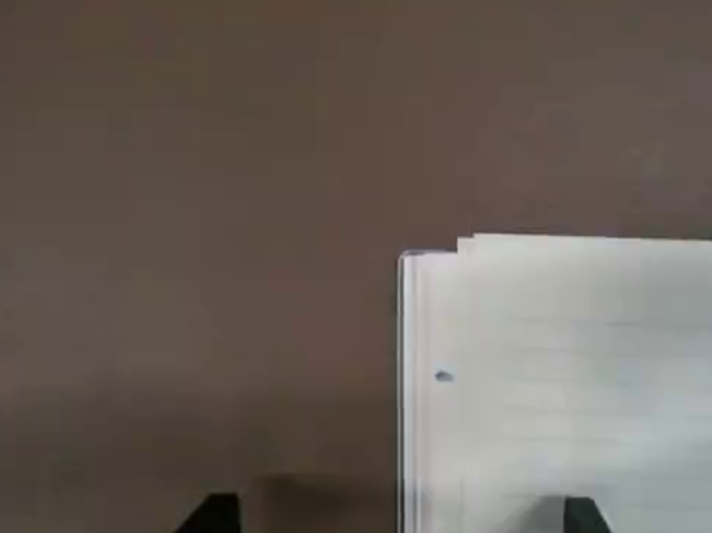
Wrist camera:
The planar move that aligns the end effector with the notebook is 82 mm right and 33 mm up.
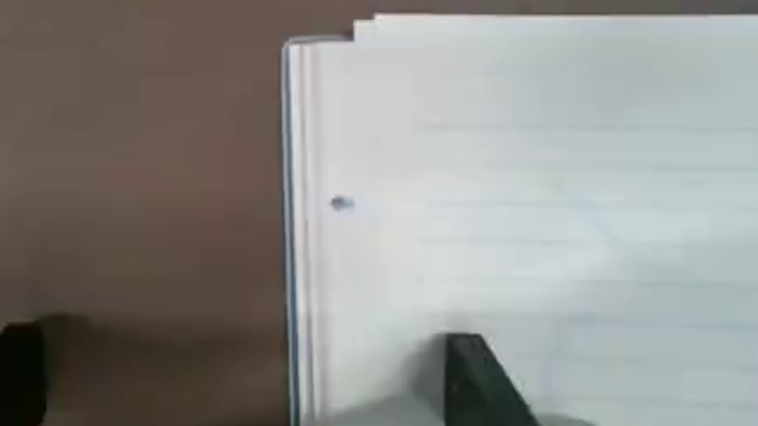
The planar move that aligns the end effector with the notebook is 76 mm right and 36 mm up.
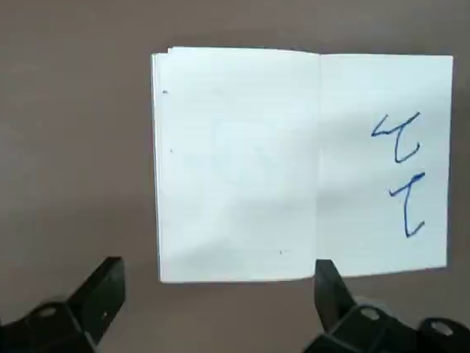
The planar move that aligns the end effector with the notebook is 61 mm right and 32 mm up.
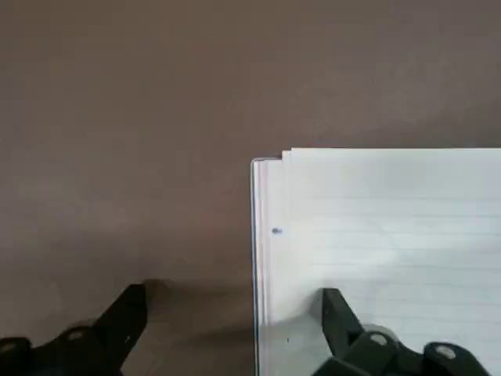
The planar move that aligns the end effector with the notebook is 76 mm right and 36 mm up.
